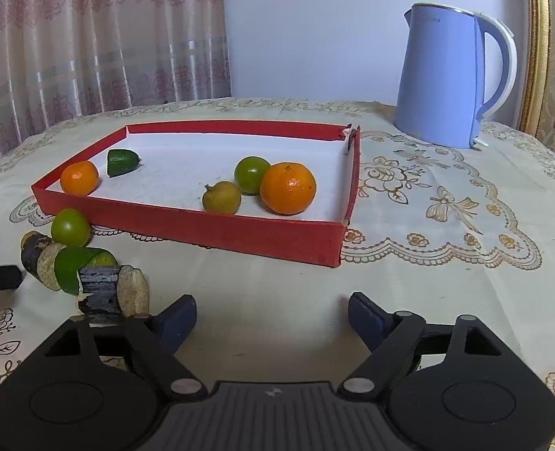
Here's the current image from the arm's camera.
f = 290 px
closer to camera: the blue kettle at (448, 73) or the green round fruit at (251, 175)?
The green round fruit.
closer to camera: the brownish fruit at (222, 197) or the red tray at (236, 227)?
The red tray.
closer to camera: the surface at (458, 280) or the surface at (121, 90)?
The surface at (458, 280).
closer to camera: the surface at (500, 287) or the surface at (215, 6)?
The surface at (500, 287).
closer to camera: the surface at (308, 134) or the surface at (372, 224)?
The surface at (372, 224).
Report the depth value at the surface at (200, 19). Use inches.
41.0 inches.
